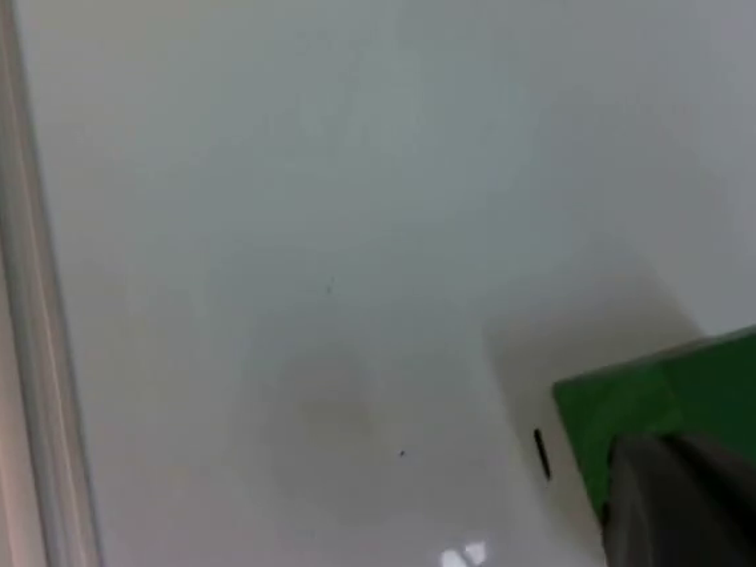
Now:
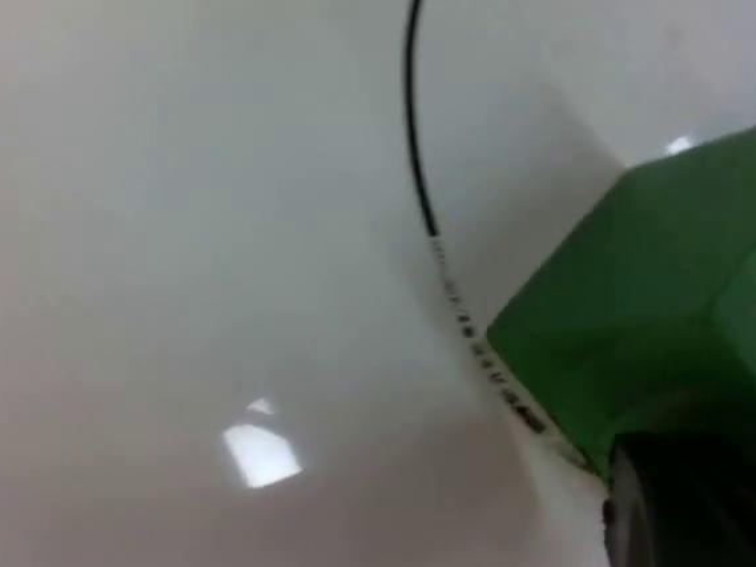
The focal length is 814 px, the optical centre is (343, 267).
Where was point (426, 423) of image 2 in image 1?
out of view
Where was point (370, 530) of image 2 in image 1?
out of view
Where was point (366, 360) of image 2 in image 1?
out of view
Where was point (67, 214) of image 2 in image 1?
[741, 301]
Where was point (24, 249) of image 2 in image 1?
[719, 312]
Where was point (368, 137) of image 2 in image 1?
out of view
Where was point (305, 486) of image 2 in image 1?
out of view
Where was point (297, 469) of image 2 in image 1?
out of view
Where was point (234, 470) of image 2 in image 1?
out of view
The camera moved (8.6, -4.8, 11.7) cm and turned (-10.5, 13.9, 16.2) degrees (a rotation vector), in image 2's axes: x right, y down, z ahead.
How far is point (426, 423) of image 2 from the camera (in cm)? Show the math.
Match in image 1: out of view, so can't triangulate
Depth by eye ≈ 13.9 cm
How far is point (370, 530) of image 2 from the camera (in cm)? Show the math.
Match in image 1: out of view, so can't triangulate
Depth by eye ≈ 13.2 cm
